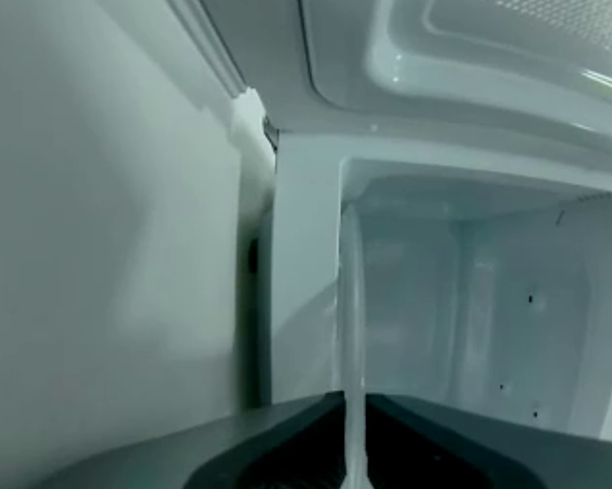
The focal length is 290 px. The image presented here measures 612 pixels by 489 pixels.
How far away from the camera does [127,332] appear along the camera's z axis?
2.82 inches

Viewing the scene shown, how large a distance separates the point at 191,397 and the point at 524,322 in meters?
0.30

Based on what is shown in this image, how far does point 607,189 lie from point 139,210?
0.21m

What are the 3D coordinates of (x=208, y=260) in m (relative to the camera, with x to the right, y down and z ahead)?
(-0.040, 0.007, 0.118)

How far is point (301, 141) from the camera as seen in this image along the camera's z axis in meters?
0.12

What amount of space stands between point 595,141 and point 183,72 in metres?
0.15

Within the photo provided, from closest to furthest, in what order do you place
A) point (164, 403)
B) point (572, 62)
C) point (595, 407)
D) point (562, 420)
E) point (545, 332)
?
point (572, 62), point (164, 403), point (595, 407), point (562, 420), point (545, 332)

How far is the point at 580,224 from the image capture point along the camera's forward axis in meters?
0.15

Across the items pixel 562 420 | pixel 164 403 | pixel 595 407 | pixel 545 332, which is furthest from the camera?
pixel 545 332

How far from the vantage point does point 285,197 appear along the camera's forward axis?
12.6cm

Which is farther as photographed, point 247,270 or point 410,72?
point 247,270

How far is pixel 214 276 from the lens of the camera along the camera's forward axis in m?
0.12

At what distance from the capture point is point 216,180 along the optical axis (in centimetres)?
12.1

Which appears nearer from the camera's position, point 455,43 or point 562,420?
point 455,43

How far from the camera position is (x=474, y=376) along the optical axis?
315 mm

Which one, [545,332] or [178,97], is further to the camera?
[545,332]

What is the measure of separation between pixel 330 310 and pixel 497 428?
7.7cm

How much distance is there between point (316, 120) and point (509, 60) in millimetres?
70

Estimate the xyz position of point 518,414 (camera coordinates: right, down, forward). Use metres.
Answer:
(0.209, 0.176, 0.219)

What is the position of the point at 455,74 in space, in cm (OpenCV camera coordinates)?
(4.2, -5.1, 7.2)

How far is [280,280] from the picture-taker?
0.413 feet

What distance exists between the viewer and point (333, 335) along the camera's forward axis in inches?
4.77

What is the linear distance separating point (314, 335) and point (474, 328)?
0.996ft
